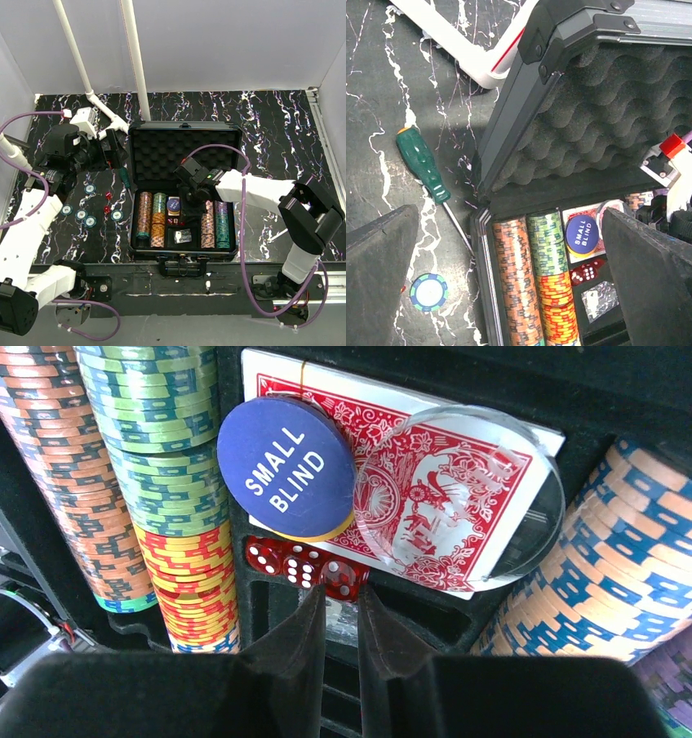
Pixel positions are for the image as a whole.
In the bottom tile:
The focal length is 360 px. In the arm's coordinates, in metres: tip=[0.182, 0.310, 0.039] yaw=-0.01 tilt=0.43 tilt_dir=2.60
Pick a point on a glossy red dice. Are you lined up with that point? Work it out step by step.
Glossy red dice: at (302, 565)
Spot straight below the gripper: (341, 590)
Offset right in the image ~ -0.017 m
Offset up in the image ~ 0.009 m
Image right, in the arm's axes = (cos(yaw), sin(yaw)) = (cos(-0.01), sin(-0.01)) = (1.000, -0.010)
Image up, in the arm's axes = (-sin(yaw), cos(yaw)) = (0.010, 1.000)
Move = offset right * image right + offset up * image up = -0.017 * (1.000, -0.010) + 0.009 * (0.010, 1.000) = (-0.017, 0.009) m
New position = tip + move = (0.182, 0.310) + (-0.017, 0.009) = (0.165, 0.319) m
Length of the move = sqrt((-0.017)**2 + 0.009**2) = 0.019 m
Lined up (within 0.02 m)? 0.019 < 0.02, so yes
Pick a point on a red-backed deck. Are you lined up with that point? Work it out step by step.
Red-backed deck: at (425, 501)
Spot straight below the gripper: (341, 590)
Offset right in the image ~ 0.028 m
Offset up in the image ~ 0.052 m
Image right, in the arm's axes = (cos(yaw), sin(yaw)) = (cos(-0.01), sin(-0.01)) = (1.000, -0.010)
Image up, in the arm's axes = (-sin(yaw), cos(yaw)) = (0.010, 1.000)
Move = offset right * image right + offset up * image up = 0.028 * (1.000, -0.010) + 0.052 * (0.010, 1.000) = (0.029, 0.052) m
New position = tip + move = (0.182, 0.310) + (0.029, 0.052) = (0.211, 0.362) m
Length of the move = sqrt(0.029**2 + 0.052**2) = 0.060 m
Lined up (within 0.02 m)? 0.060 >= 0.02, so no
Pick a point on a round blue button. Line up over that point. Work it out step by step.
Round blue button: at (285, 468)
Spot straight below the gripper: (341, 590)
Offset right in the image ~ -0.014 m
Offset up in the image ~ 0.058 m
Image right, in the arm's axes = (cos(yaw), sin(yaw)) = (cos(-0.01), sin(-0.01)) = (1.000, -0.010)
Image up, in the arm's axes = (-sin(yaw), cos(yaw)) = (0.010, 1.000)
Move = offset right * image right + offset up * image up = -0.014 * (1.000, -0.010) + 0.058 * (0.010, 1.000) = (-0.013, 0.058) m
New position = tip + move = (0.182, 0.310) + (-0.013, 0.058) = (0.169, 0.368) m
Length of the move = sqrt((-0.013)**2 + 0.058**2) = 0.059 m
Lined up before moving (within 0.02 m)? 0.059 >= 0.02, so no
